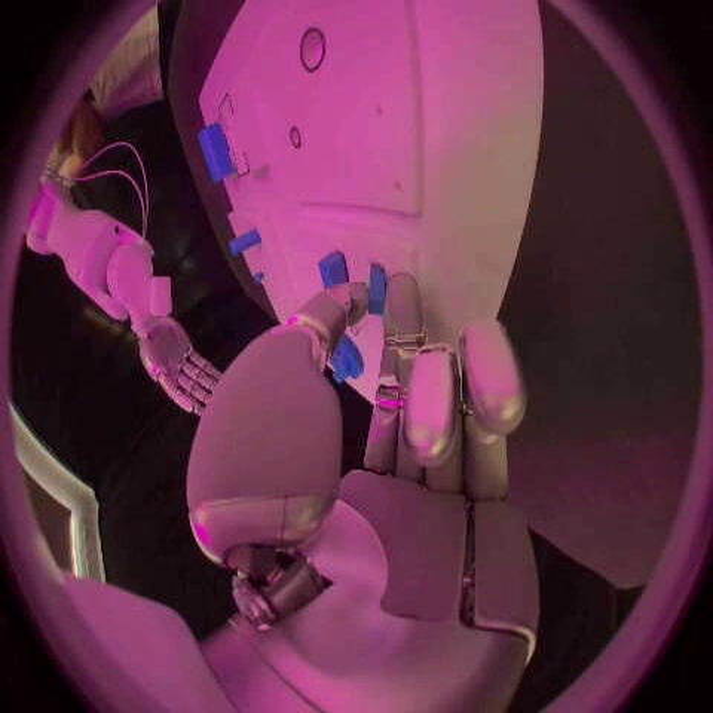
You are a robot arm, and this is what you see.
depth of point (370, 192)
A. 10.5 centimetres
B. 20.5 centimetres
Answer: A. 10.5 centimetres
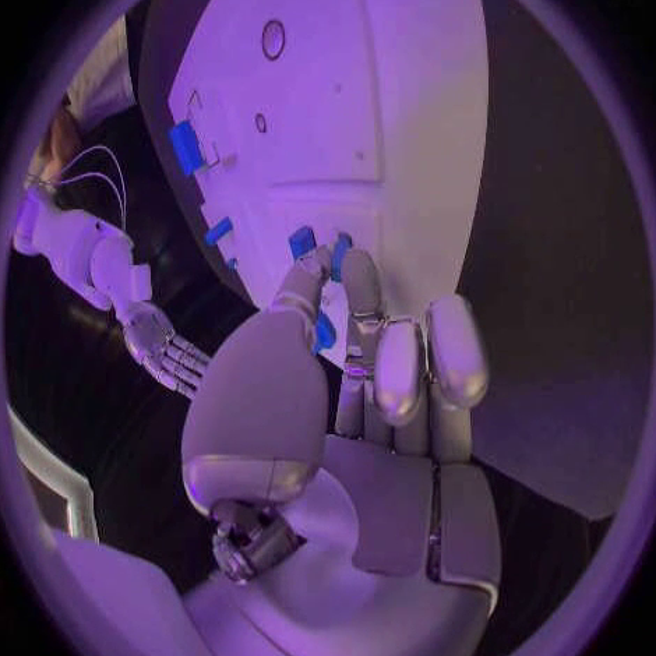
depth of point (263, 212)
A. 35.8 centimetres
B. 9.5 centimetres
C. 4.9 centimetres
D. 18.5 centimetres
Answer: D. 18.5 centimetres
